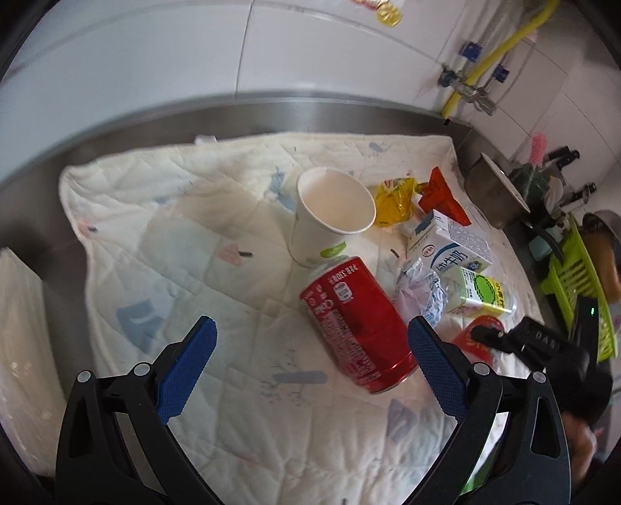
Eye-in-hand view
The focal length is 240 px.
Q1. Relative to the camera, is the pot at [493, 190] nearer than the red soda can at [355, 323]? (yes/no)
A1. No.

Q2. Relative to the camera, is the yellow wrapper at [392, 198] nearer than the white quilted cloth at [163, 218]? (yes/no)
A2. No.

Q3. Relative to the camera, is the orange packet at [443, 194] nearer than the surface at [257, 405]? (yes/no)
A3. No.

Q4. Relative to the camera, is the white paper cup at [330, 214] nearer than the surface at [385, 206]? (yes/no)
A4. Yes.

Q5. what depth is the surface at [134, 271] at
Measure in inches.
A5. 7.3 in.

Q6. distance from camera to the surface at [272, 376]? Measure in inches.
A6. 7.2 in.

